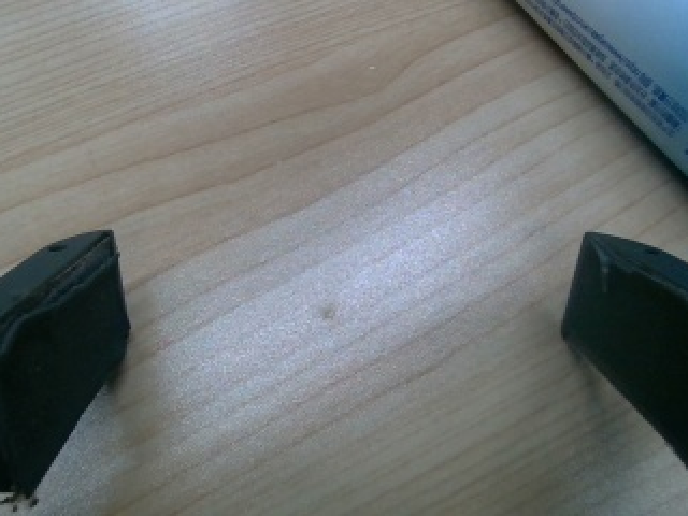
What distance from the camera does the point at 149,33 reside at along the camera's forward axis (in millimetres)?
129

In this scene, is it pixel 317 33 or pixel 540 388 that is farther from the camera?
pixel 317 33

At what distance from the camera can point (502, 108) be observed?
12.7 cm

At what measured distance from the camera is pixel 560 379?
0.100 m

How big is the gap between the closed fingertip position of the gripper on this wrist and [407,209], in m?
0.018

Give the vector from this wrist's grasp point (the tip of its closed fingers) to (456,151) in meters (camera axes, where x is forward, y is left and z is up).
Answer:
(0.008, -0.025, 0.029)

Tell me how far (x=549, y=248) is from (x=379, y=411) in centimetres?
5.5

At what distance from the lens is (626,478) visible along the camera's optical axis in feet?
0.309

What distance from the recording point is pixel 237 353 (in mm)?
97

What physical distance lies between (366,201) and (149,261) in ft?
0.172

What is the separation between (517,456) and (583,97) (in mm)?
95

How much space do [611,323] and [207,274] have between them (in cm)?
7.8

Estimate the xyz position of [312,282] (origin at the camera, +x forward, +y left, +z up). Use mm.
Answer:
(104, 7, -6)

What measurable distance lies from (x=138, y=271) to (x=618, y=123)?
0.127 m

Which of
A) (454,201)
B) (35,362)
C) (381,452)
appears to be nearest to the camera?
(35,362)

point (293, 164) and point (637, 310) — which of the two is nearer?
point (637, 310)

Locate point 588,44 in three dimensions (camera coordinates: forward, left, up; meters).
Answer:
(0.122, -0.062, 0.054)

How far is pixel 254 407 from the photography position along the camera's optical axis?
0.093 meters

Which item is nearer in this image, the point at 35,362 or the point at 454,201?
the point at 35,362

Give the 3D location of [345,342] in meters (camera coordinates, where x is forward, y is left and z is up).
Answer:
(0.100, 0.000, -0.018)

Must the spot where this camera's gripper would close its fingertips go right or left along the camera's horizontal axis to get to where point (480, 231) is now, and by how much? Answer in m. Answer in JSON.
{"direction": "right", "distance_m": 0.029}

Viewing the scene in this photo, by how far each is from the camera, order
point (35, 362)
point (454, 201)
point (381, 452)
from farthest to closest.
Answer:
point (454, 201) → point (381, 452) → point (35, 362)

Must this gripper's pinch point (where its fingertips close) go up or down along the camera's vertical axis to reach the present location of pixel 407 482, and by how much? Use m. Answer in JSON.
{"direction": "down", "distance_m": 0.041}

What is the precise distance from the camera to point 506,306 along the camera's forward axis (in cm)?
10.6

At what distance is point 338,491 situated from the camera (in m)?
0.089

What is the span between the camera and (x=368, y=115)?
0.123 m
